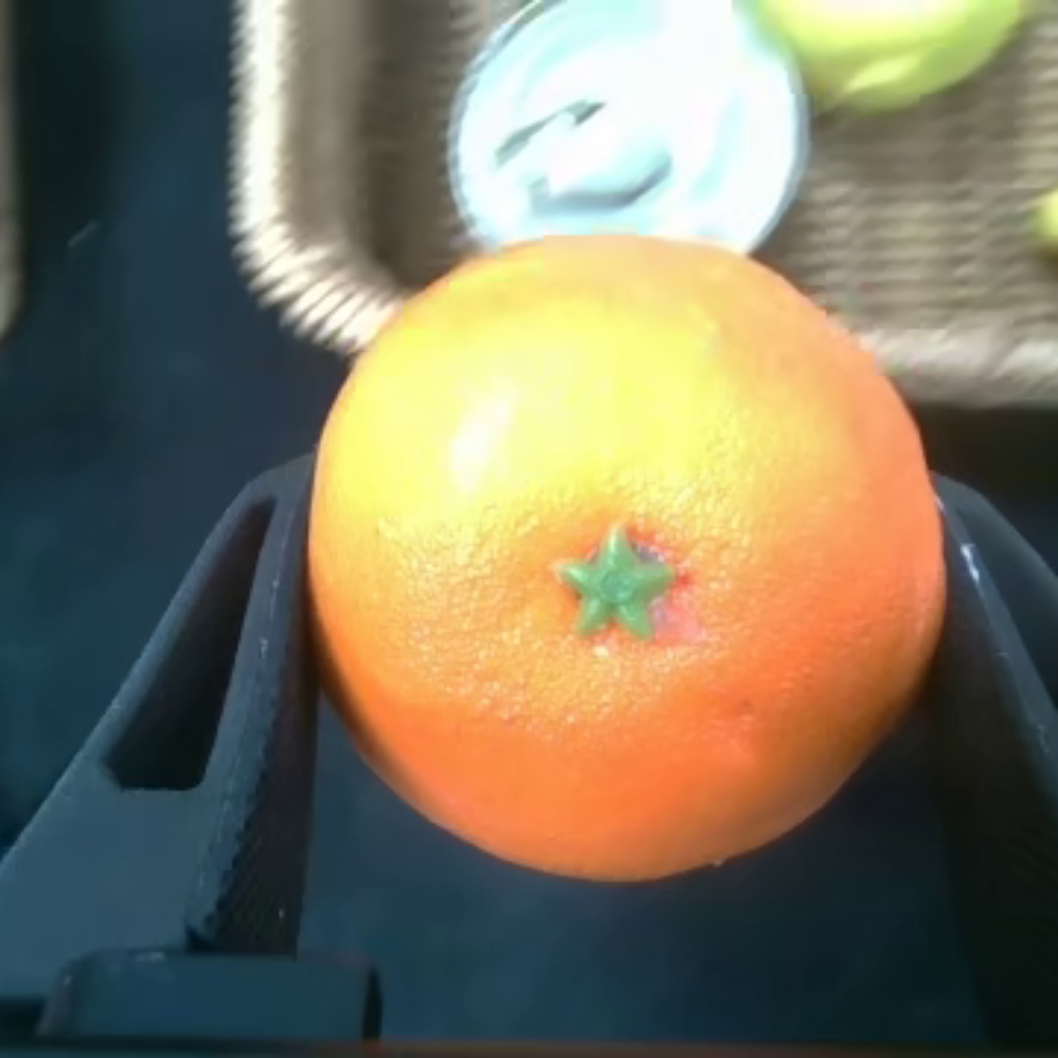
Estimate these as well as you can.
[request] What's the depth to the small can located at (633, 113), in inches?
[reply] 7.3
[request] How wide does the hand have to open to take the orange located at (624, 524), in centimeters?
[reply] 6.9
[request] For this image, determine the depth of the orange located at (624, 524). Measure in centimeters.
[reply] 9.0
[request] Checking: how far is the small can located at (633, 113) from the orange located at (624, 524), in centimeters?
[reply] 12.6
